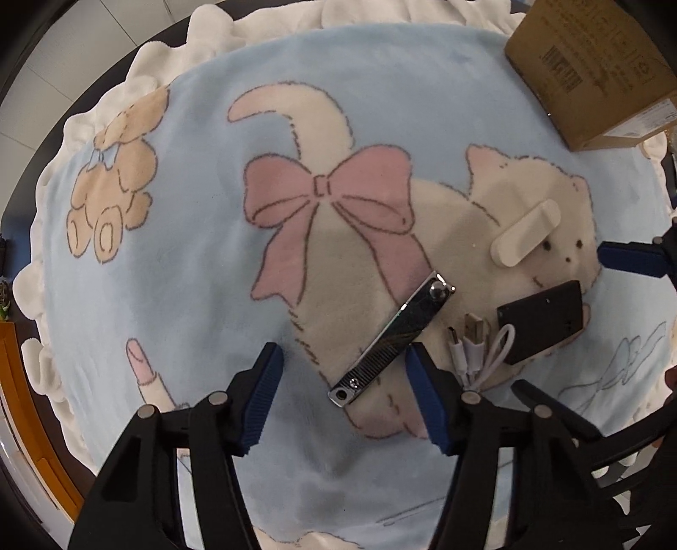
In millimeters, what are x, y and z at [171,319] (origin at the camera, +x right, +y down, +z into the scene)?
(-93, 21, 116)

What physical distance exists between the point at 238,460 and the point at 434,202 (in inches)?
7.02

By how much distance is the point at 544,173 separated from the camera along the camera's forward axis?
0.123 meters

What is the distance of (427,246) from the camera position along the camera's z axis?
0.121m

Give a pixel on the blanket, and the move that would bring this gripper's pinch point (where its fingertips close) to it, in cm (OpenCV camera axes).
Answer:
(203, 236), offset (-7.2, -5.7, -1.2)

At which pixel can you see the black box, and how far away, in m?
(543,321), 0.112 m

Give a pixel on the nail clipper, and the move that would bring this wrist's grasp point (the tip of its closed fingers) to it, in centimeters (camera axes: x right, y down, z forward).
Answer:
(391, 343), offset (2.2, -0.6, -1.6)

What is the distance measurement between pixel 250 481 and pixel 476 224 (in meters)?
0.196

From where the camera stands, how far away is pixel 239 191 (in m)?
0.120

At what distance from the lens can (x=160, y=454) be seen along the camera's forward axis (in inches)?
1.86

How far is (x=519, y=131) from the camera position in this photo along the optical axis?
0.405 ft

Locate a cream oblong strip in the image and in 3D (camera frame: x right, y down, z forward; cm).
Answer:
[527, 238], at (10.1, -2.2, 11.6)

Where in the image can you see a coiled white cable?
(478,351)

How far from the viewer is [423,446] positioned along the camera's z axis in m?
0.116

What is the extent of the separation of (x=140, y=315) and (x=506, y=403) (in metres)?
0.220

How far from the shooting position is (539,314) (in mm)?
112

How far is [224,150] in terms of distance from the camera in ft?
0.394

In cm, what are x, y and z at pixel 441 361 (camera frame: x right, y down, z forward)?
(4.9, 4.1, 11.9)

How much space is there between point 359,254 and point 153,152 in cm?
14.7
